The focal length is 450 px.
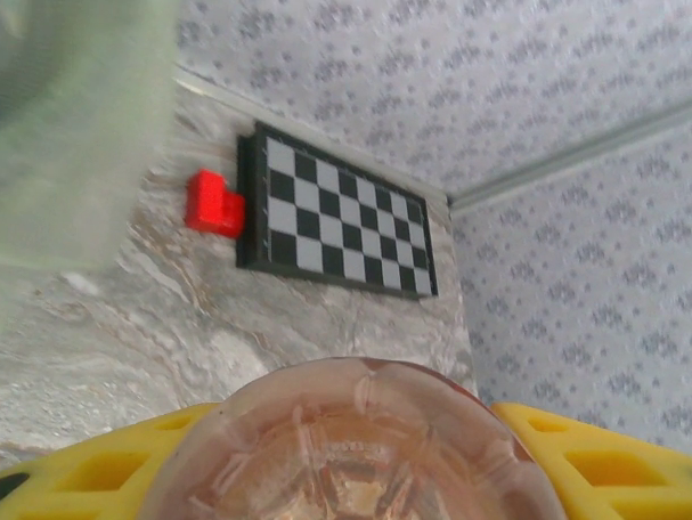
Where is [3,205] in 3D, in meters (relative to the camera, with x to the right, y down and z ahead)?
(-0.096, -0.015, 0.125)

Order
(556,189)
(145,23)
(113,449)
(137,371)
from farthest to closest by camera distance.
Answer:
(556,189) → (137,371) → (145,23) → (113,449)

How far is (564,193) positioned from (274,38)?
611mm

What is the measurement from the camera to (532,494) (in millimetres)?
64

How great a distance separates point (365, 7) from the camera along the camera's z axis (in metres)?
0.499

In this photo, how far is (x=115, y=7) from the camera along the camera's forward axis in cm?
17.1

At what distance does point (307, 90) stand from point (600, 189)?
55.8 cm

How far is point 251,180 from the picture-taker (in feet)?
1.741

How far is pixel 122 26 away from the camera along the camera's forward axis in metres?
0.163

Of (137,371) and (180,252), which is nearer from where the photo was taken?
(137,371)

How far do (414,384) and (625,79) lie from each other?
30.13 inches

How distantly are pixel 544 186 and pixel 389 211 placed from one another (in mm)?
375

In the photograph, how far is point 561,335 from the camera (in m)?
0.814

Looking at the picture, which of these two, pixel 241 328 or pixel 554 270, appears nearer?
pixel 241 328

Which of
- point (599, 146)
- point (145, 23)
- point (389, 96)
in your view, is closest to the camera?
point (145, 23)

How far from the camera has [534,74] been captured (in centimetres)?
63.1

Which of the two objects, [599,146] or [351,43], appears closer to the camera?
[351,43]

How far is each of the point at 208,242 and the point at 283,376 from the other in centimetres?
44.9

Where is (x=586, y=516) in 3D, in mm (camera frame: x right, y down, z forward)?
(31, 33, 56)

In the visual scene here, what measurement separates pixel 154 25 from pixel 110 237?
8.2 cm

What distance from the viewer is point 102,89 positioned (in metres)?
0.148

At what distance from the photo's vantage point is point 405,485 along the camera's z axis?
6.6 centimetres

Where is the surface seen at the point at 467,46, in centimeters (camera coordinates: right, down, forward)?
(15.6, -27.4, 56.9)
